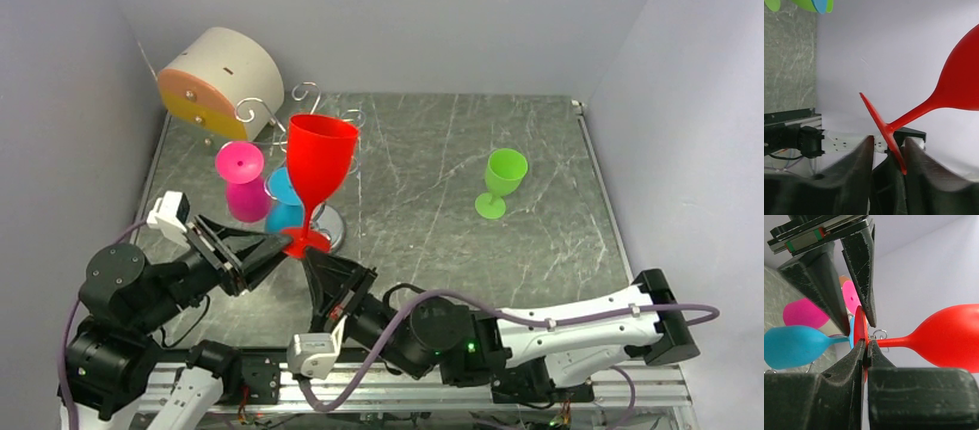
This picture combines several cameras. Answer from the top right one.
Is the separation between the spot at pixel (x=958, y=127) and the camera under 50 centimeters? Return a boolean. false
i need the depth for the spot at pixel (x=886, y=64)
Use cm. approx. 86.5 centimeters
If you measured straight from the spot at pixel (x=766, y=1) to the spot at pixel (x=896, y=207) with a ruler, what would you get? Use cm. approx. 62.6 centimeters
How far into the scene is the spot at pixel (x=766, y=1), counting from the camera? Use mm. approx. 567 millimeters
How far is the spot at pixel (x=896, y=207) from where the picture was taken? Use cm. approx. 18.1 centimeters
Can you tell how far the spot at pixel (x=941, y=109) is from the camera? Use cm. approx. 83.5 centimeters
